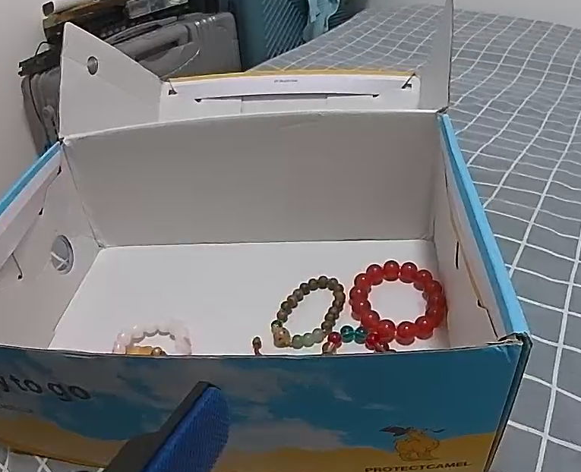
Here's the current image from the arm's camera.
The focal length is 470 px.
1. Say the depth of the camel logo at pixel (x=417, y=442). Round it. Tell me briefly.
19 cm from the camera.
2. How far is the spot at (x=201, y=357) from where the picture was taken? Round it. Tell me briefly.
Approximately 17 cm.
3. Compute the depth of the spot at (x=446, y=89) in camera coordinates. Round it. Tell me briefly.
I'd estimate 34 cm.
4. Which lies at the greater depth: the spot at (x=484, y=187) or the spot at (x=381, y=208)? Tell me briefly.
Probably the spot at (x=484, y=187).
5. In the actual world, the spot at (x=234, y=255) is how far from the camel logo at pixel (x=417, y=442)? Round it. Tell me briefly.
Close to 25 cm.
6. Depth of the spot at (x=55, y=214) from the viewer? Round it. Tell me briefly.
Approximately 38 cm.
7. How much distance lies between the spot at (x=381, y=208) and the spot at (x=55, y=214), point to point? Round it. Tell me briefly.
Approximately 29 cm.
